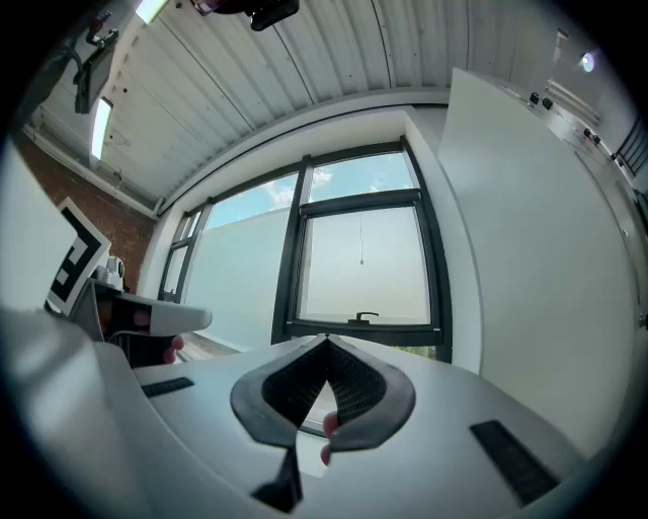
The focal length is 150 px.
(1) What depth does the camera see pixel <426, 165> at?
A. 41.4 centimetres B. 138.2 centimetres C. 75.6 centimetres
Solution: C
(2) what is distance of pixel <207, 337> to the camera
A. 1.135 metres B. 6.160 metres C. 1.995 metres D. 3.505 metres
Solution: A
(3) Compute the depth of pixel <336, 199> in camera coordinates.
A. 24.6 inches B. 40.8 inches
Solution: B
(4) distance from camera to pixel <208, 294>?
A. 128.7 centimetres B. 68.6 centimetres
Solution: A
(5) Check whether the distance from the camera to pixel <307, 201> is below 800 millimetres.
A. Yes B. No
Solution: B
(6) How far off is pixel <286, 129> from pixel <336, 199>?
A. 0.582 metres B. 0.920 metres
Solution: B
